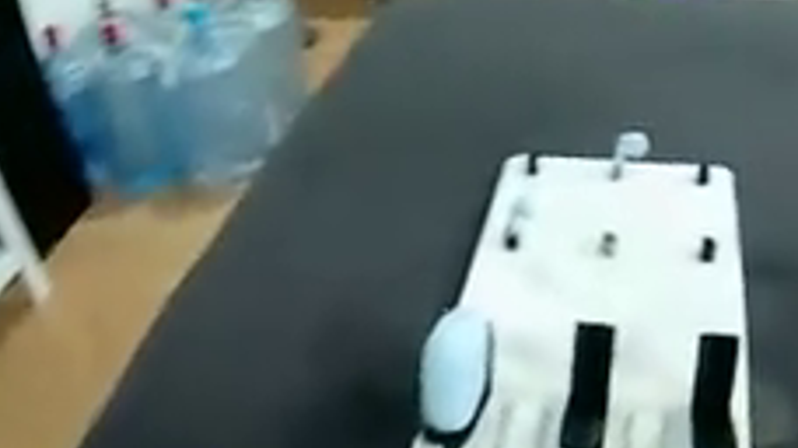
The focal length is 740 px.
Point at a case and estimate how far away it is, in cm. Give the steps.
Location: (456, 372)
Edges: (446, 446), (463, 311)
Span in the image = sqrt((463 - 446)^2 + (446 - 311)^2) = 136 px
Real span: about 6.1 cm
Distance from the camera = focal length * real span / span in the image = 740 * 6.1 / 136 = 33.2 cm
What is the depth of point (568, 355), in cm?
37.7
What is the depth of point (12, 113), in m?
1.535
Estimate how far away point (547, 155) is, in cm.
54.3
